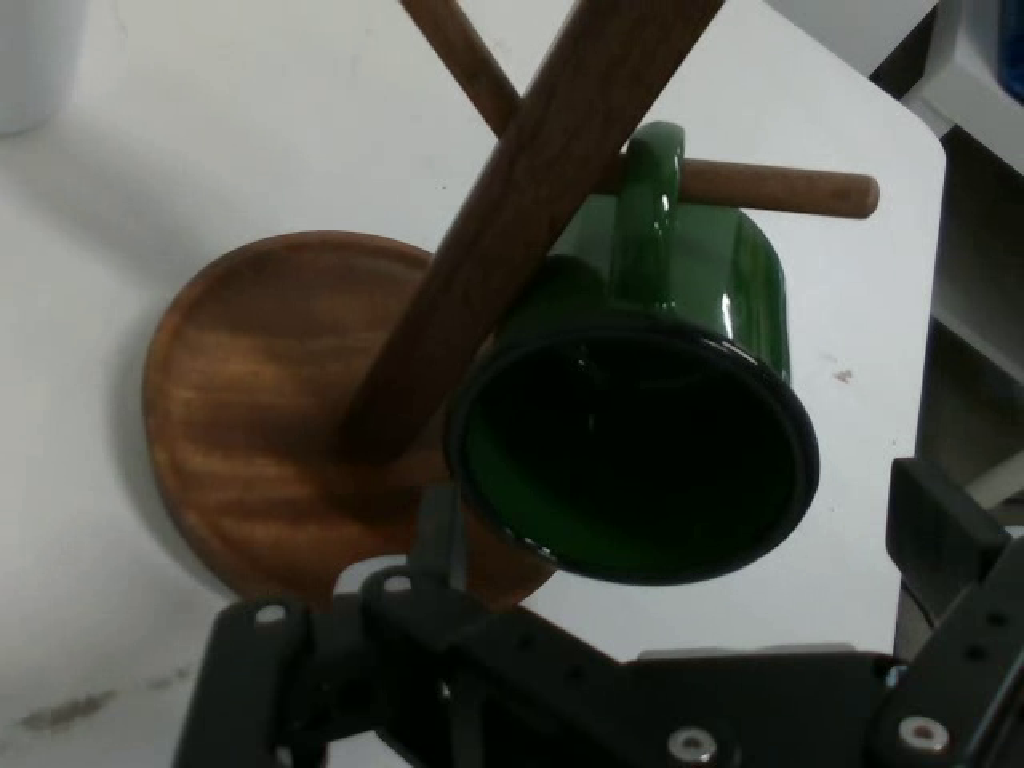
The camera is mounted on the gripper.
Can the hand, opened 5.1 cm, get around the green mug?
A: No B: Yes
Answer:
A
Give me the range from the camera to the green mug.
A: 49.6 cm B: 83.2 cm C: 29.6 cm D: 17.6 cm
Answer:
C
